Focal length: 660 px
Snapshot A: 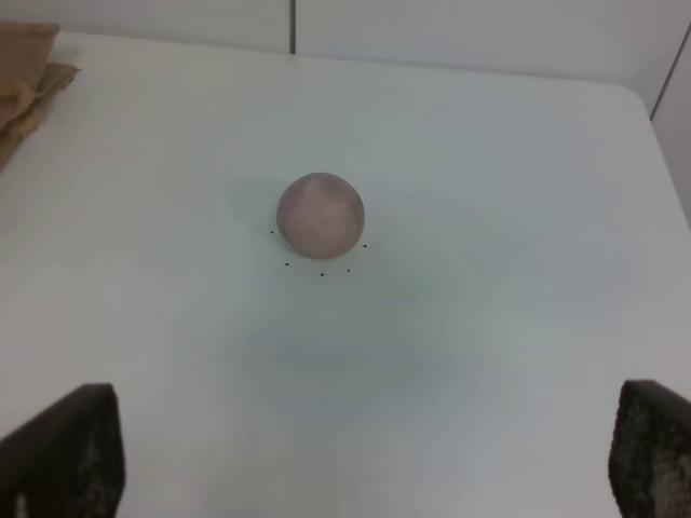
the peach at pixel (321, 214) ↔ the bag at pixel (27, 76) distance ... 13.3 in.
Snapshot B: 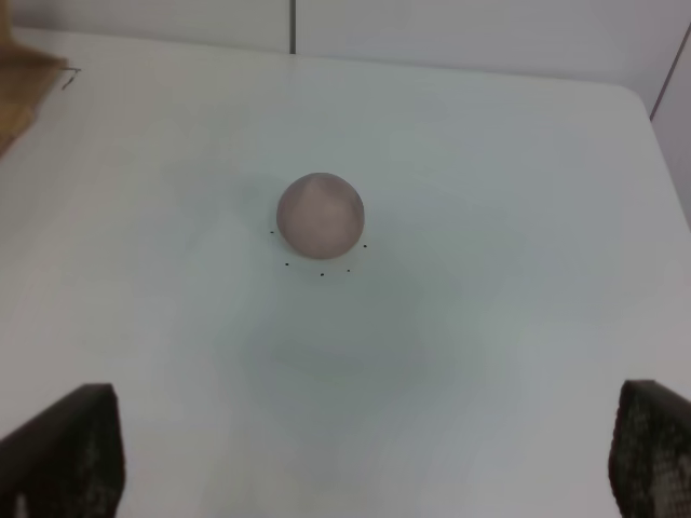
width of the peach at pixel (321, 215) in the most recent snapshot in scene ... 2.6 in.
